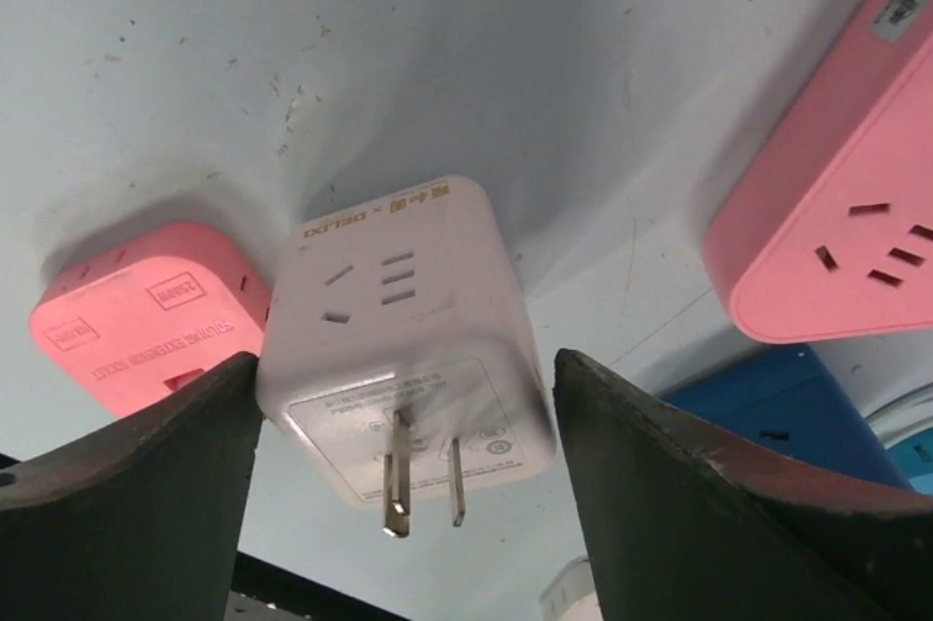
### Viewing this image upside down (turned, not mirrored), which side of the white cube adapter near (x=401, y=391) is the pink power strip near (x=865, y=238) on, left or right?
left

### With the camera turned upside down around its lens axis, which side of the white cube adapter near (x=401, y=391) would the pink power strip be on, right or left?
left

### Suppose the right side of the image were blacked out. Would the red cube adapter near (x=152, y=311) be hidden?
no

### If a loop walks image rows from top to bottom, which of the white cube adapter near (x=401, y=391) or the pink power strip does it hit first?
the pink power strip

